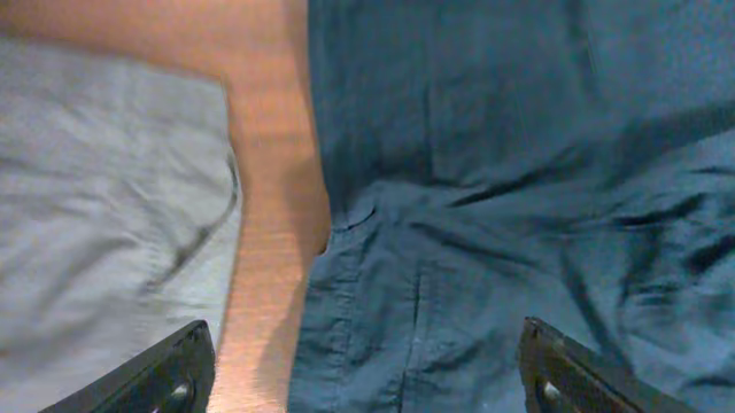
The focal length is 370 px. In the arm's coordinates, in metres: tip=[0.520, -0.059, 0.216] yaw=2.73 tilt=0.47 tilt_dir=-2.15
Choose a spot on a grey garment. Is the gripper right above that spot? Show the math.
Grey garment: pixel (121, 199)
Where the gripper would land: (345, 248)
Offset right in the picture ≈ -0.177 m
Offset up in the picture ≈ 0.041 m
Picture right, in the arm's axes = (cos(yaw), sin(yaw)) = (cos(2.73), sin(2.73)) = (-0.916, 0.400)
Picture up, in the arm's axes = (-sin(yaw), cos(yaw)) = (-0.400, -0.916)
Move = offset right × picture right + offset up × picture up = -0.177 × (-0.916, 0.400) + 0.041 × (-0.400, -0.916) = (0.146, -0.108) m
Goal = tip + move = (0.520, -0.059) + (0.146, -0.108) = (0.666, -0.167) m
Distance to move = √(0.146² + (-0.108)²) = 0.182 m
Lined up (within 0.02 m)? 0.182 ≥ 0.02, so no
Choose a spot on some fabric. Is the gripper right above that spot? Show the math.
Fabric: pixel (526, 118)
Where the gripper would land: (345, 248)
Offset right in the picture ≈ 0.163 m
Offset up in the picture ≈ 0.119 m
Picture right, in the arm's axes = (cos(yaw), sin(yaw)) = (cos(2.73), sin(2.73)) = (-0.916, 0.400)
Picture up, in the arm's axes = (-sin(yaw), cos(yaw)) = (-0.400, -0.916)
Move = offset right × picture right + offset up × picture up = 0.163 × (-0.916, 0.400) + 0.119 × (-0.400, -0.916) = (-0.197, -0.044) m
Goal = tip + move = (0.520, -0.059) + (-0.197, -0.044) = (0.323, -0.103) m
Distance to move = √((-0.197)² + (-0.044)²) = 0.202 m
Lined up (within 0.02 m)? 0.202 ≥ 0.02, so no
